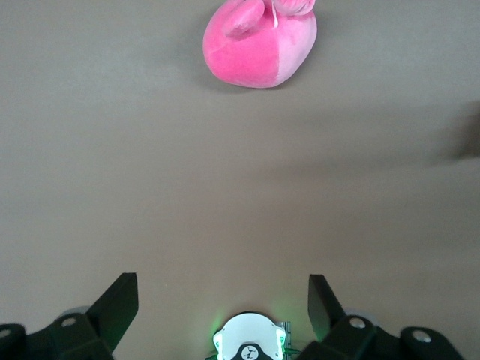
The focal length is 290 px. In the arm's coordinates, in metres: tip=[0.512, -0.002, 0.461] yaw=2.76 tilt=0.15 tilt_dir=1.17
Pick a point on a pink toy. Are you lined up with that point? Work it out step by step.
Pink toy: pixel (259, 45)
Where the gripper would land: (237, 161)
Offset right in the picture: about 0.037 m
Offset up in the picture: about 0.188 m
Picture right, in the arm's axes = (cos(yaw), sin(yaw)) = (cos(2.76), sin(2.76)) = (-0.928, 0.372)
Picture up, in the arm's axes = (-sin(yaw), cos(yaw)) = (-0.372, -0.928)
Move = offset right * picture right + offset up * picture up = 0.037 * (-0.928, 0.372) + 0.188 * (-0.372, -0.928) = (-0.104, -0.161) m
Goal = tip + move = (0.512, -0.002) + (-0.104, -0.161) = (0.408, -0.163) m
Length of the move = sqrt((-0.104)^2 + (-0.161)^2) = 0.192 m
Lined up (within 0.02 m)? 0.192 >= 0.02, so no
